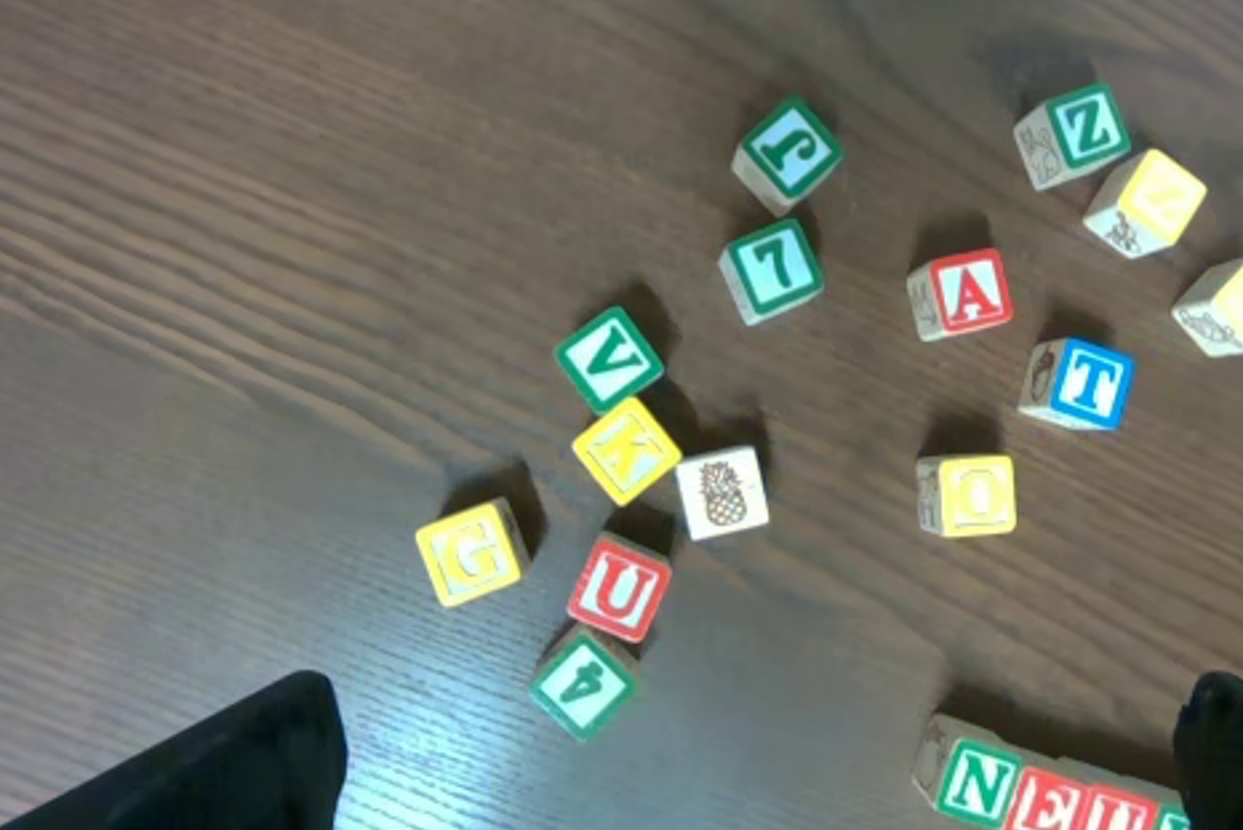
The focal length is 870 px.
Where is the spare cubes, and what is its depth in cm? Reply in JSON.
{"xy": [964, 297], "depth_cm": 33.9}
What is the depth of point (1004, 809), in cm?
33.7
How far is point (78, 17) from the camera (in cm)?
32.8
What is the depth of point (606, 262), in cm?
35.1
